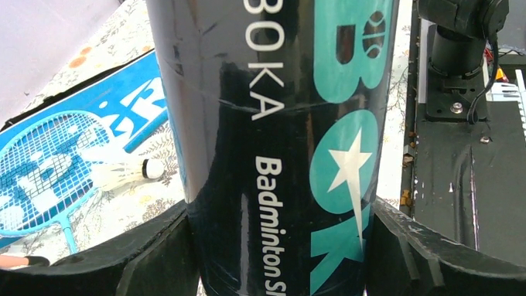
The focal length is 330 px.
Input: Please find the distance between the shuttlecock tube near [273, 38] and the gripper's fingertips. Use cm. Number only.
Output: 9
Input: How far does the white shuttlecock near [111, 174] sit to either side of the jaws (cm)? Number only. Use signs: + is left.
Output: 23
Input: If the end effector travels 29 cm straight along where it's pointed, does it stop short of the white shuttlecock near [111, 174]? Write 1 for yes and 0 for no.
Output: 0
